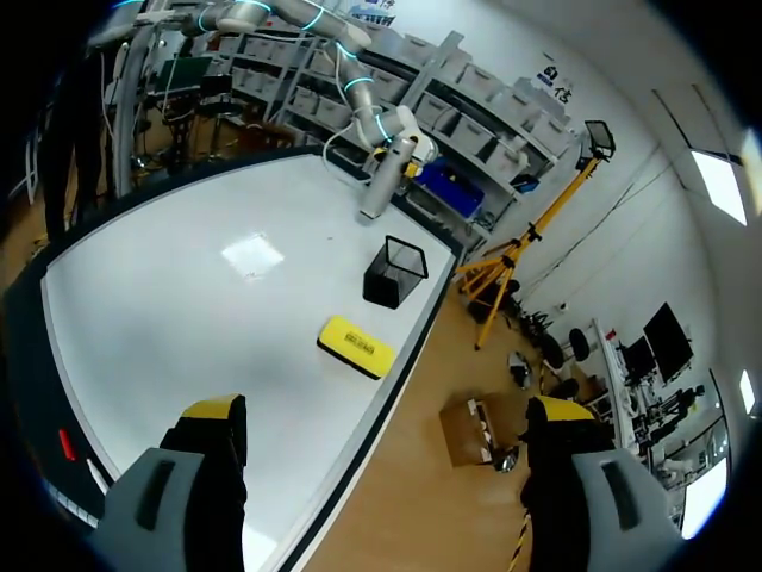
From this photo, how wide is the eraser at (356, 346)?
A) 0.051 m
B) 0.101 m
A
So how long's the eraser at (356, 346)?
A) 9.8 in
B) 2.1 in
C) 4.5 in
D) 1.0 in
C
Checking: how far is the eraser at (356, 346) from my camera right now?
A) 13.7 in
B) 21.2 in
A
